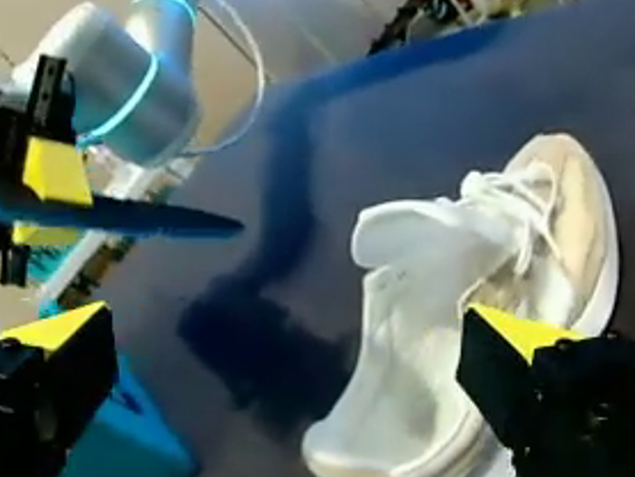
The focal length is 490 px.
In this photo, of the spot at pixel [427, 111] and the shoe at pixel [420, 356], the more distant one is the spot at pixel [427, 111].
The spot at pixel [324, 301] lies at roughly 488 mm from the camera.
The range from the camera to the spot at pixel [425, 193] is 484 mm.
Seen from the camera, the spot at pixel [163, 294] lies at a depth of 753 mm.
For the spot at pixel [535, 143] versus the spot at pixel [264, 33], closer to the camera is the spot at pixel [535, 143].
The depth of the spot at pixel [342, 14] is 2474 mm.
